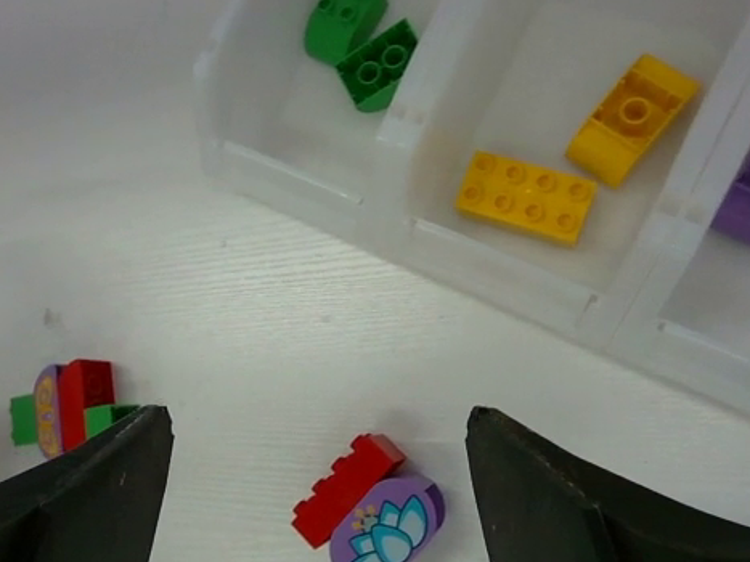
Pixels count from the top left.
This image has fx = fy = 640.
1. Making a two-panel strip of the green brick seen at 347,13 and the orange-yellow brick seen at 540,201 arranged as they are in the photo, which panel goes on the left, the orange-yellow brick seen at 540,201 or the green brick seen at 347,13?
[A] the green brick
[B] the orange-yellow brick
[A] the green brick
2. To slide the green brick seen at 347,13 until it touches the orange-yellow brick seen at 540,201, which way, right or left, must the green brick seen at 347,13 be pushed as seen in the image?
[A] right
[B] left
[A] right
